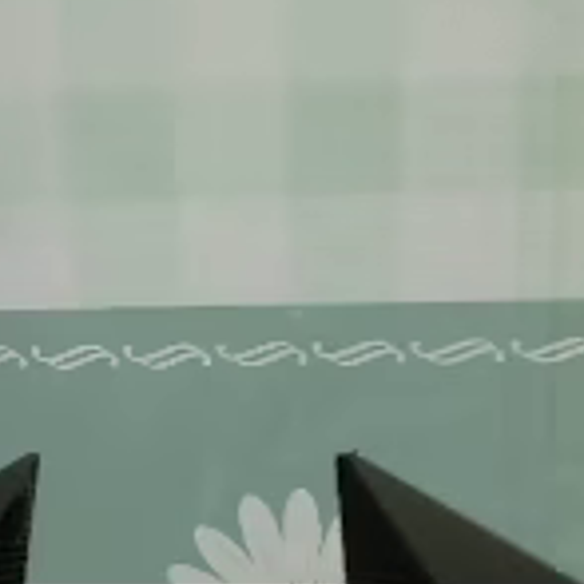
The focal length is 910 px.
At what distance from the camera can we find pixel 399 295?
0.340 meters

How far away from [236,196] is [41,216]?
7.3 centimetres

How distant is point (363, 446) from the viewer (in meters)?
0.346

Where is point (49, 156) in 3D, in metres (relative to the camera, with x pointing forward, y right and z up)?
(0.332, -0.090, 0.051)

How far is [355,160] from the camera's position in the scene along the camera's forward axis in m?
0.335

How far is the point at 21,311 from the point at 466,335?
6.50 inches

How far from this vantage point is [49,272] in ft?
1.098

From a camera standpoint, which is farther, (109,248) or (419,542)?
(109,248)

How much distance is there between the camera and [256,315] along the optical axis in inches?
13.33

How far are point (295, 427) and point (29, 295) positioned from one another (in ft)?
0.367

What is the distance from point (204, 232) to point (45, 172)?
0.208 ft

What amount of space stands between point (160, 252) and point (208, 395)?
5.7 centimetres

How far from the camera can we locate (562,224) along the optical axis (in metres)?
0.339

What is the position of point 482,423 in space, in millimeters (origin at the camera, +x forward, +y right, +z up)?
(345, 69, -48)

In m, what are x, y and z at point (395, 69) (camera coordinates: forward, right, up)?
(0.335, 0.036, 0.080)

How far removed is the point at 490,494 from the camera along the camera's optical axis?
0.349m

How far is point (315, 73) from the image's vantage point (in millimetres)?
333

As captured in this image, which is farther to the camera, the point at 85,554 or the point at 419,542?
the point at 85,554

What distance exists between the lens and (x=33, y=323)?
336mm

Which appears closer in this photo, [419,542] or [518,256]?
[419,542]

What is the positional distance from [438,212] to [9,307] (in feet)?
0.534
